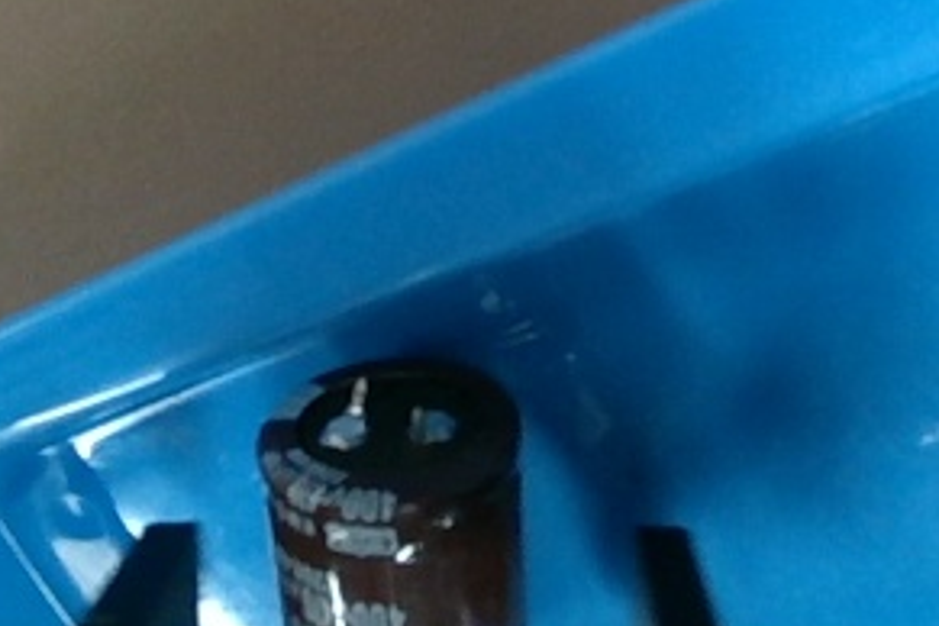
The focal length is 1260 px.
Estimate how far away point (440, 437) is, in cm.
13.6
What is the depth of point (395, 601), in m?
0.129
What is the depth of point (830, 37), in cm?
9.4
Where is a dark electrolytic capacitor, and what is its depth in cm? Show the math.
Position in the image: (392, 469)
Edge pixels: (281, 590), (519, 580)
Size in pixels = sqrt((519 - 281)^2 + (590 - 580)^2) = 238 px
Real size: about 2.6 cm
Depth = focal length * real size / size in pixels = 1260 * 2.6 / 238 = 13.8 cm
